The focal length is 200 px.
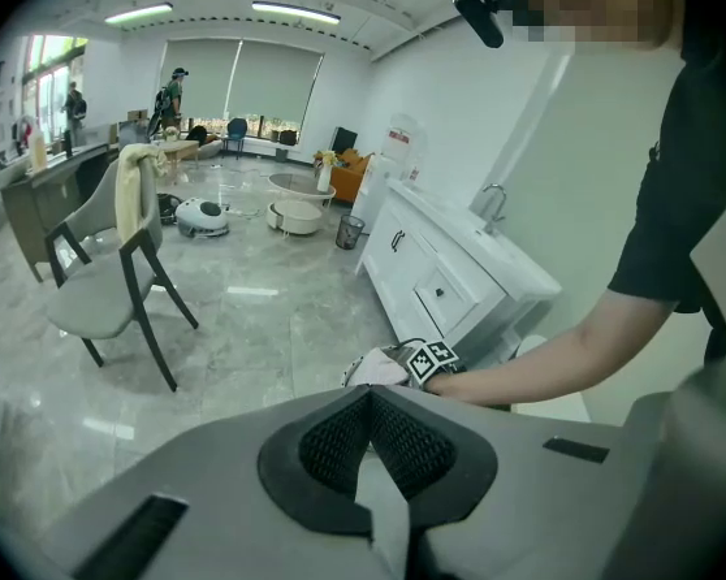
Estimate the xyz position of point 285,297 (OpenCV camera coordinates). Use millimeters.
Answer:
(-509, 47, 1247)

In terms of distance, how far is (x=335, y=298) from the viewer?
138.5cm

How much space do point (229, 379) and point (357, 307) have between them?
896 mm

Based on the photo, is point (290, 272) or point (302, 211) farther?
point (302, 211)

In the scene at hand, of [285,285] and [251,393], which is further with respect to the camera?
[285,285]

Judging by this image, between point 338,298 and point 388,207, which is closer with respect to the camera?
point 388,207

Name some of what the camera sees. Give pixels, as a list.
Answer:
- grey chair [112, 282]

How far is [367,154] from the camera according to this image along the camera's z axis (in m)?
2.972

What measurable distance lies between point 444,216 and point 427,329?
1.697 feet

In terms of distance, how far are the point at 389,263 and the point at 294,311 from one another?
0.664 metres

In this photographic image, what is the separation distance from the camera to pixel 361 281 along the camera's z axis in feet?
5.361

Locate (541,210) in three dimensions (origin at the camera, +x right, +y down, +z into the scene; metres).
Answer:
(1.058, -0.479, 0.873)

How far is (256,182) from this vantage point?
262.6 centimetres

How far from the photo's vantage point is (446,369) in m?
0.404

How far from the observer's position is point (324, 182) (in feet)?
5.201

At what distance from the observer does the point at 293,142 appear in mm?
3977

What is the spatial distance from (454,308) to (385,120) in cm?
318.3

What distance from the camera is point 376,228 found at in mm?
1374
